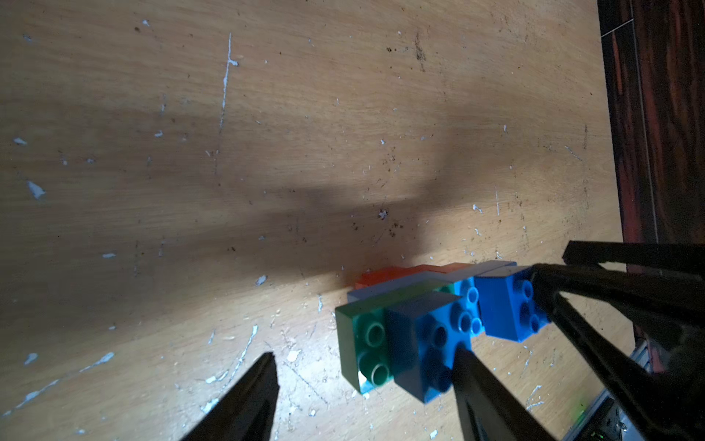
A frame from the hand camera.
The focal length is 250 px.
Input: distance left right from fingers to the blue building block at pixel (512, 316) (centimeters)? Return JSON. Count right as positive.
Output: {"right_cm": 7.8}
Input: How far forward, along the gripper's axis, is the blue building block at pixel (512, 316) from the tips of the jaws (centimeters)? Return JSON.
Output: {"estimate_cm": 3.0}
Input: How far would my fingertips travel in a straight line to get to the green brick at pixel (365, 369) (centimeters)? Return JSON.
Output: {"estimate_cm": 0.3}
